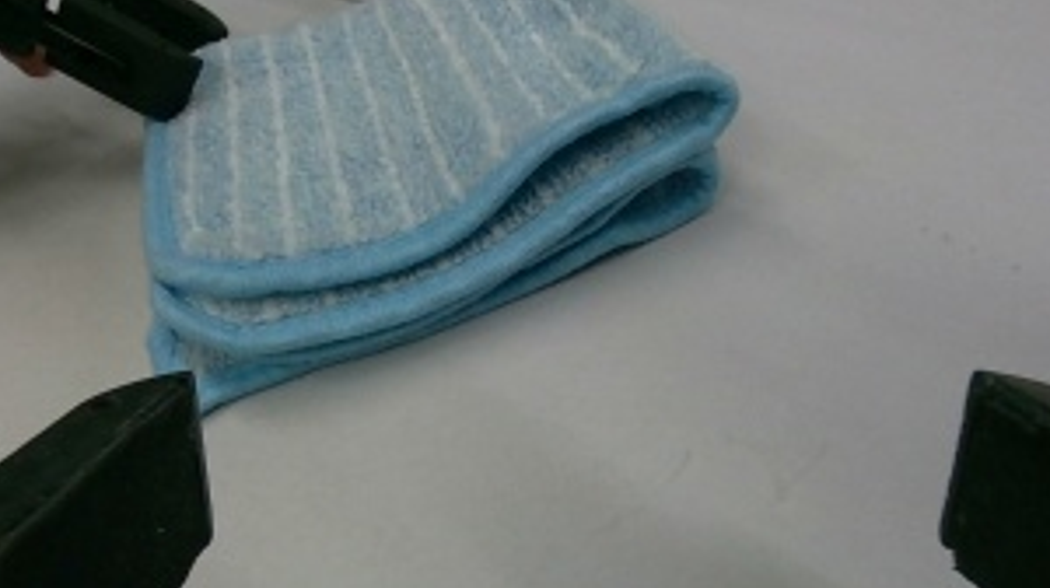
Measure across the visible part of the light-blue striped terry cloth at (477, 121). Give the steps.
Actual size ≈ 13.6 cm
Edges: (150, 267), (665, 39)
Size in pixels = √((665 − 150)² + (267 − 39)²) = 563 px
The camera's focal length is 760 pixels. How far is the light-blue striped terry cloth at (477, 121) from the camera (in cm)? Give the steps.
Distance = focal length × actual size ÷ size in pixels = 760 × 13.6 ÷ 563 = 18.4 cm
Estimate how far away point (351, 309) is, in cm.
17.0
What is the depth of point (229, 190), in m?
0.201
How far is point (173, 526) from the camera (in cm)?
8.0
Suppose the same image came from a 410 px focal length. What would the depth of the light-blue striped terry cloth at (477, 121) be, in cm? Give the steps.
Distance = focal length × actual size ÷ size in pixels = 410 × 13.6 ÷ 563 = 9.9 cm
